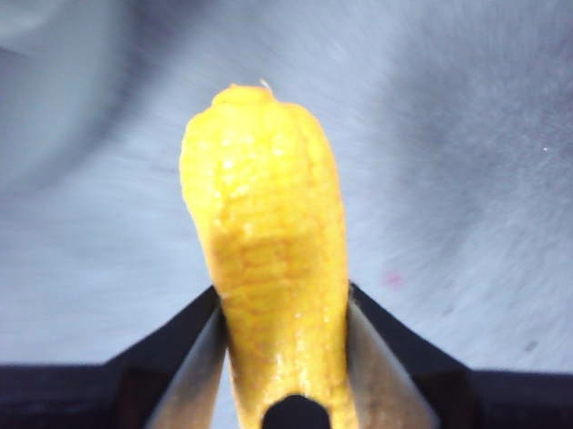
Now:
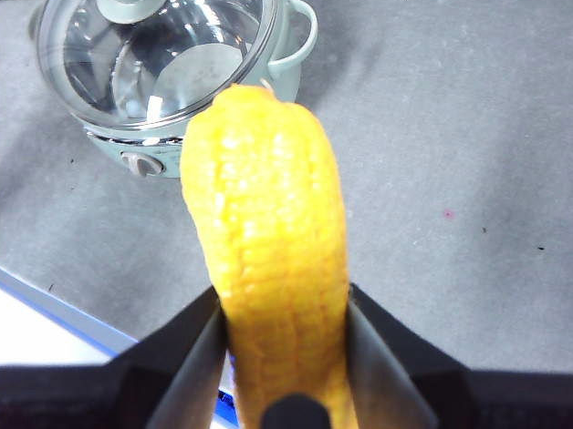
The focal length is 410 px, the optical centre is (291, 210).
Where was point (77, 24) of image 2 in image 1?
out of view
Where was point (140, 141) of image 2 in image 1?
out of view
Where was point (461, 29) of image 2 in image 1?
out of view
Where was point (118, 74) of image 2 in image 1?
out of view
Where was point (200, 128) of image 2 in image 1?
moved
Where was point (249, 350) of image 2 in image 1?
moved
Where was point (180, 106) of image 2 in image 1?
out of view
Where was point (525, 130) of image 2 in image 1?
[544, 141]
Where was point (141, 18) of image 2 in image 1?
out of view
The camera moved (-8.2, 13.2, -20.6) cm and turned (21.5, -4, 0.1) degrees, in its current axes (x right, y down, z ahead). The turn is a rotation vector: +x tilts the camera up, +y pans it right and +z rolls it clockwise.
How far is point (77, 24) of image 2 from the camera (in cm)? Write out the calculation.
Match in image 1: out of view, so can't triangulate
Depth ≈ 43.1 cm
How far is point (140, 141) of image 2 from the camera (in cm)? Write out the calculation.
Match in image 1: out of view, so can't triangulate
Depth ≈ 37.2 cm
